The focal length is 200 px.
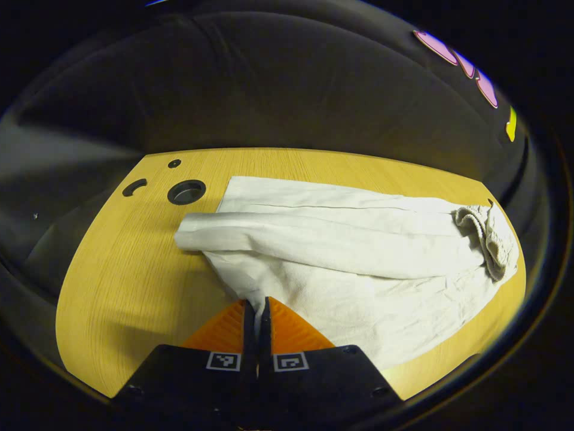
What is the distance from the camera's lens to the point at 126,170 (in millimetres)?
283

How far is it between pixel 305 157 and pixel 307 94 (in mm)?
133

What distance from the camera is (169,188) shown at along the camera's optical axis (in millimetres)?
238

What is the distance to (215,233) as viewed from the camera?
0.17 m

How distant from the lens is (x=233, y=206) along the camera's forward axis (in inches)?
8.65

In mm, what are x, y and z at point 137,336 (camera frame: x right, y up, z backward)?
(-130, -127, -99)

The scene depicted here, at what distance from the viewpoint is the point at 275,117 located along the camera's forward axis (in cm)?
26.5

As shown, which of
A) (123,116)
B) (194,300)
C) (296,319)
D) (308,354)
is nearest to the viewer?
(308,354)

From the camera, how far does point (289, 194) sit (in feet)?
0.80

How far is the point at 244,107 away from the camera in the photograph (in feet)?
0.78

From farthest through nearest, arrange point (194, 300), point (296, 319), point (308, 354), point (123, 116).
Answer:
1. point (123, 116)
2. point (194, 300)
3. point (296, 319)
4. point (308, 354)

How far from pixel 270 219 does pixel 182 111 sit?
0.23m

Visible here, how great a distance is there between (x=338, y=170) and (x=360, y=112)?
123 mm

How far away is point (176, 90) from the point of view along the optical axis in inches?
6.95

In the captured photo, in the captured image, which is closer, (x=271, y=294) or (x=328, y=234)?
(x=271, y=294)

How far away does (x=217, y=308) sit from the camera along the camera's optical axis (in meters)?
0.14

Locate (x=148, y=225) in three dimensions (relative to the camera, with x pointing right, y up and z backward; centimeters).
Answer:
(-16.5, -1.3, -18.6)

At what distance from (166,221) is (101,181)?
25.3 centimetres

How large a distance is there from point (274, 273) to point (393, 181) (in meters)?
0.30

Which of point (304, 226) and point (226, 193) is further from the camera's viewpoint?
point (226, 193)

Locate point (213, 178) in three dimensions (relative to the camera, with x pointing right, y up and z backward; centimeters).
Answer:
(-10.6, 6.3, -26.2)

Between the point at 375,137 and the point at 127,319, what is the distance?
0.47 m
